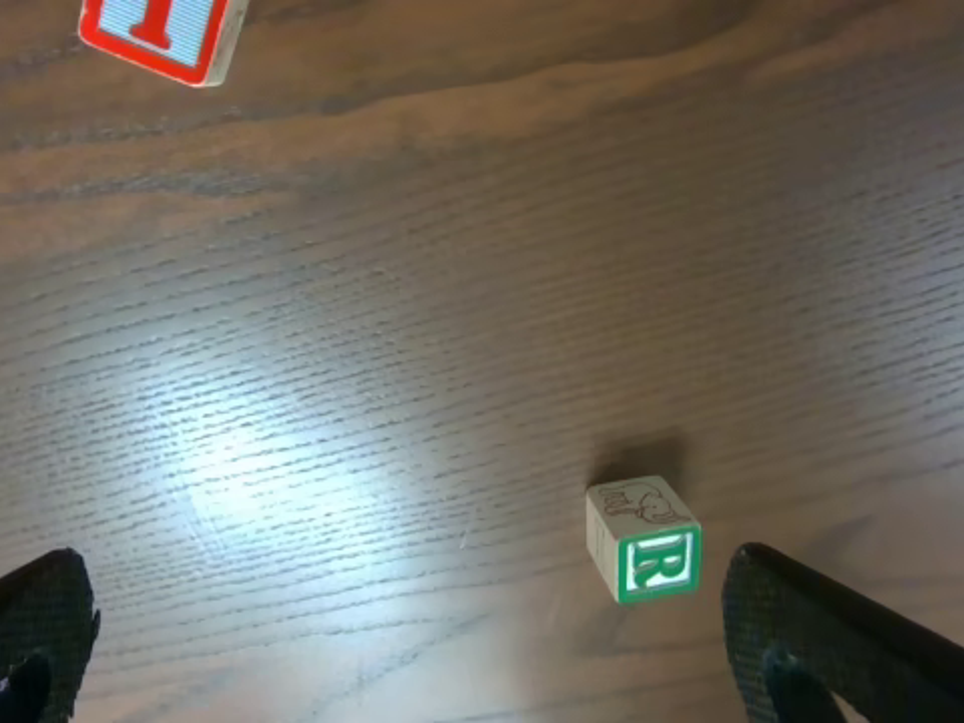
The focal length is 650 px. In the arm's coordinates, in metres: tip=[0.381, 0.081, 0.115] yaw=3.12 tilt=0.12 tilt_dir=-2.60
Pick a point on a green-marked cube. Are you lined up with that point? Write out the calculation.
Green-marked cube: pixel (643, 541)
Going straight down, the gripper lands at: (359, 326)
Offset right in the picture ≈ 0.094 m
Offset up in the picture ≈ -0.070 m
Picture right, in the arm's axes = (cos(yaw), sin(yaw)) = (cos(3.12), sin(3.12)) = (-1.000, 0.022)
Picture up, in the arm's axes = (-sin(yaw), cos(yaw)) = (-0.022, -1.000)
Move = offset right × picture right + offset up × picture up = 0.094 × (-1.000, 0.022) + (-0.070) × (-0.022, -1.000) = (-0.092, 0.072) m
Target = tip + move = (0.381, 0.081) + (-0.092, 0.072) = (0.289, 0.153) m
Distance to move = √((-0.092)² + 0.072²) = 0.117 m
Lined up (within 0.02 m)? 0.117 ≥ 0.02, so no
